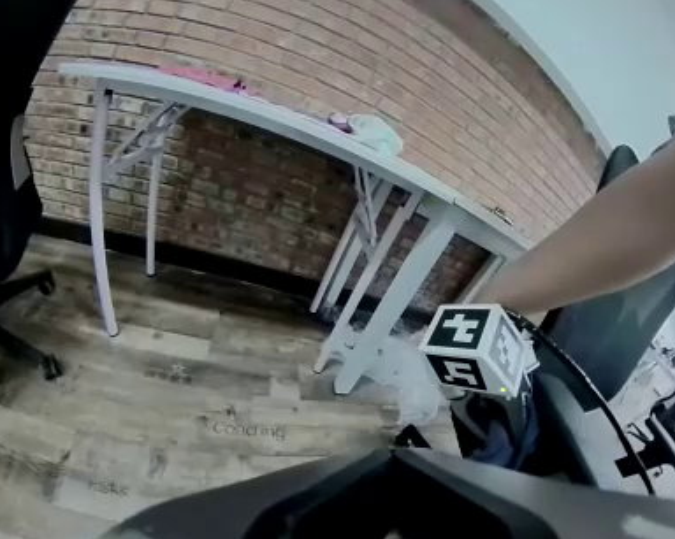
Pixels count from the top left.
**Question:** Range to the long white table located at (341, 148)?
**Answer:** 465mm

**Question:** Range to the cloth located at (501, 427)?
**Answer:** 243mm

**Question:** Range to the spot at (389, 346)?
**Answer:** 1080mm

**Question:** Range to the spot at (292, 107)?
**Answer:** 906mm

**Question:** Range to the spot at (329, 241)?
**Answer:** 1193mm

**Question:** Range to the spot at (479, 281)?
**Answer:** 1313mm

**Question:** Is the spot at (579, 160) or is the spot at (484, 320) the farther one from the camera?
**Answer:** the spot at (579, 160)

